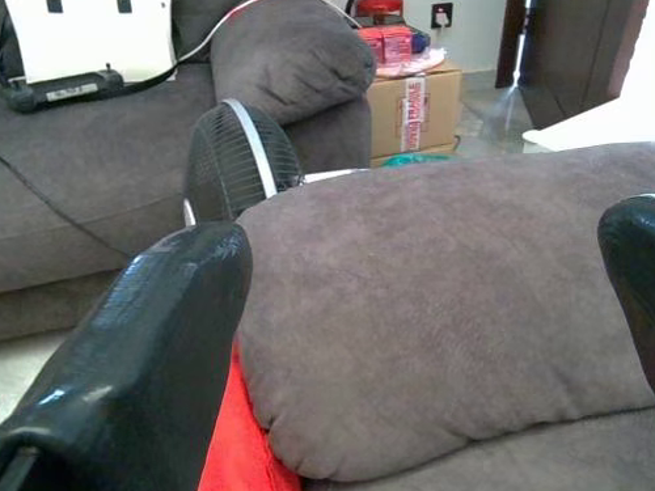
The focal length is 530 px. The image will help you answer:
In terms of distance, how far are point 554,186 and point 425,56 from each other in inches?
31.69

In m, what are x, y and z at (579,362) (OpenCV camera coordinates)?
(0.208, 0.096, 0.426)

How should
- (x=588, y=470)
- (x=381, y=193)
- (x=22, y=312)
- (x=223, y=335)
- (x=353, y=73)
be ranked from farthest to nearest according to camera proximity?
(x=22, y=312) > (x=353, y=73) > (x=381, y=193) > (x=588, y=470) > (x=223, y=335)

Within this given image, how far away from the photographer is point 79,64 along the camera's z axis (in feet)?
3.631

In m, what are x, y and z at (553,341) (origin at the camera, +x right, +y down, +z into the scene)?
(0.184, 0.078, 0.424)

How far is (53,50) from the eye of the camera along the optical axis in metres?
1.102

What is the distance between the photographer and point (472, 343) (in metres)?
0.415

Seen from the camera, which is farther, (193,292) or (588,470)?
(588,470)

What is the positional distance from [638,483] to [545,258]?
0.187 meters

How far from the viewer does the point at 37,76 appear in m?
1.103

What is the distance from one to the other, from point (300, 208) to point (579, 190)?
26.2 centimetres

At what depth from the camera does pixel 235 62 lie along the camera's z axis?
963mm

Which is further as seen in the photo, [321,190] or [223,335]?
[321,190]

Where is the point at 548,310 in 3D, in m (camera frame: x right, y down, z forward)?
(0.181, 0.054, 0.428)

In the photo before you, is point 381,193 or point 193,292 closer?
point 193,292

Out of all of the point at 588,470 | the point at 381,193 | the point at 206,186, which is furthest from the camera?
the point at 206,186

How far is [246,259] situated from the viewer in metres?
0.101

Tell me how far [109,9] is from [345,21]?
1.615ft

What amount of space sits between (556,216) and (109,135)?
0.786m

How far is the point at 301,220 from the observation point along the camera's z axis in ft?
1.575

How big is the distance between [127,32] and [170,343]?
1.212 meters

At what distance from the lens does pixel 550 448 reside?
0.424m

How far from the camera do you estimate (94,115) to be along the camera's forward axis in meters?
1.005
